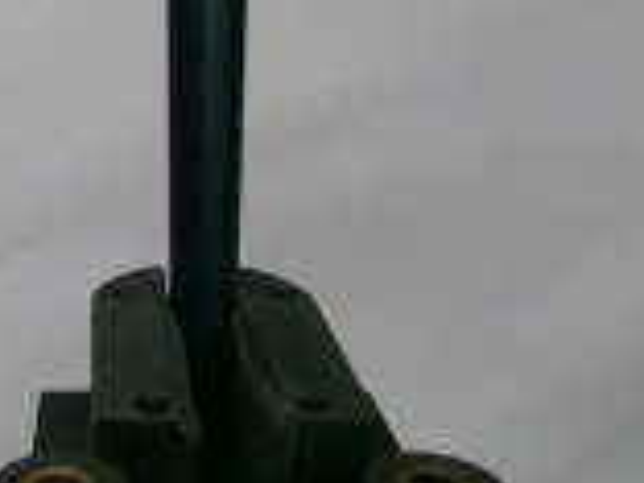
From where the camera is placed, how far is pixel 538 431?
240 millimetres

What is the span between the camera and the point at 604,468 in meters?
0.23

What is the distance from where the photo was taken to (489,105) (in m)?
0.37

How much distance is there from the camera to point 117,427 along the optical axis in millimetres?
70

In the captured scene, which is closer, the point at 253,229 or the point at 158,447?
the point at 158,447

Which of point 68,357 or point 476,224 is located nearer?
point 68,357

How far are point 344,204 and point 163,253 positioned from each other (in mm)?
66

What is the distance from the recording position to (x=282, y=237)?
0.29 metres

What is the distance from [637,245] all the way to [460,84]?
107 millimetres

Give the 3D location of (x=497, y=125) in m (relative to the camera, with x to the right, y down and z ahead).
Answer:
(0.061, -0.042, 0.359)

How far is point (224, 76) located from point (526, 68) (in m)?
0.34

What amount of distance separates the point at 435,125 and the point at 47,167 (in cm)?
14.5

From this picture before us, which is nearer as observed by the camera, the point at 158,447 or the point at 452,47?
the point at 158,447

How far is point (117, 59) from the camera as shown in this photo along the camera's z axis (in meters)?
0.38

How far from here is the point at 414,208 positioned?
12.27 inches

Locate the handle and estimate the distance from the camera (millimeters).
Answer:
(208,47), 78 millimeters

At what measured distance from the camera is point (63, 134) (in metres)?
0.33

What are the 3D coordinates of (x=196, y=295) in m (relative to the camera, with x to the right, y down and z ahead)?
(-0.012, 0.005, 0.083)
